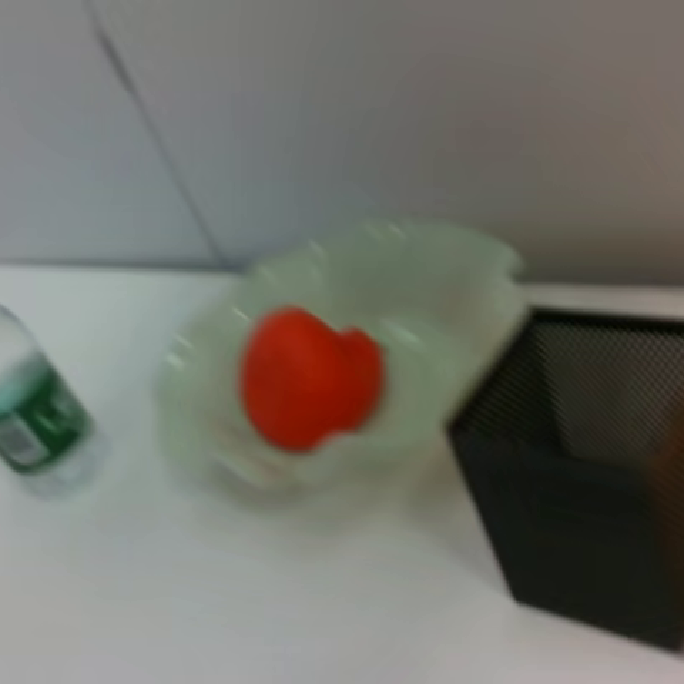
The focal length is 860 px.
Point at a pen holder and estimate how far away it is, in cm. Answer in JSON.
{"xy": [592, 472], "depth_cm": 27.6}
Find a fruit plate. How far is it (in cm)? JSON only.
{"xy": [449, 305], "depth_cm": 51.5}
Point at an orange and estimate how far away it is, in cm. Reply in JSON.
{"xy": [309, 376], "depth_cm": 46.2}
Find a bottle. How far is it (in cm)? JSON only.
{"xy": [9, 401], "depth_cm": 51.0}
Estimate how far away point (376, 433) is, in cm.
47.9
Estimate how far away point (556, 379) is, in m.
0.36
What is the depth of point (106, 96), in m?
0.65
